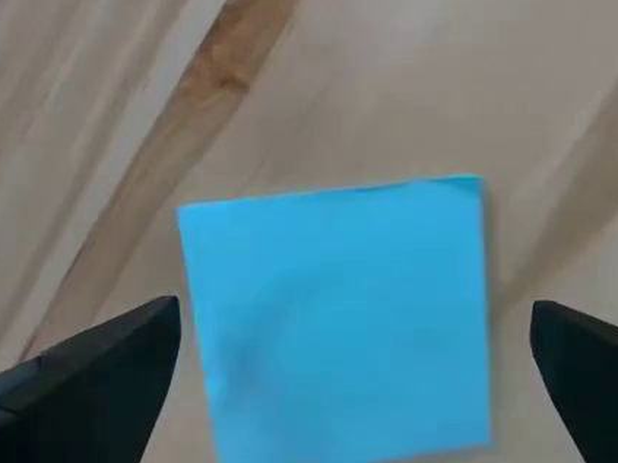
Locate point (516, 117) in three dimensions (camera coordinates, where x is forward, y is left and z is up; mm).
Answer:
(122, -54, 30)

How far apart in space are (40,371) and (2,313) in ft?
0.248

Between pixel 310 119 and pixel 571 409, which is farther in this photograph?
pixel 310 119

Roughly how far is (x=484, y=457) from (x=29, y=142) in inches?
6.08

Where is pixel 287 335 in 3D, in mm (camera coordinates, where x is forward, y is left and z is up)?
(129, 6, -28)

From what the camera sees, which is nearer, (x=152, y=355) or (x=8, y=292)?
(x=152, y=355)

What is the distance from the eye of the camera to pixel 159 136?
0.402 ft

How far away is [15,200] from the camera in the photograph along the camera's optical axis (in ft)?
0.410

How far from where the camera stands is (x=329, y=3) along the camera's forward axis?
11.7 cm

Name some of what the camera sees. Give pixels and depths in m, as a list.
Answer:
- light-blue square notepad (342,324): 0.128 m

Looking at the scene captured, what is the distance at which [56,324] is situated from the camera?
131mm

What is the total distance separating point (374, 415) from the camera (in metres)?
0.132

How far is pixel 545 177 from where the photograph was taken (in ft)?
0.409

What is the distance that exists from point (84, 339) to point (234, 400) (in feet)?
0.199

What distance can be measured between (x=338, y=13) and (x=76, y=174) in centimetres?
7.8

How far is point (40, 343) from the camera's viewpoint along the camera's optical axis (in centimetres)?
13.2

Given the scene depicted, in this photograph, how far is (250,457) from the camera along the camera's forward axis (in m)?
0.134
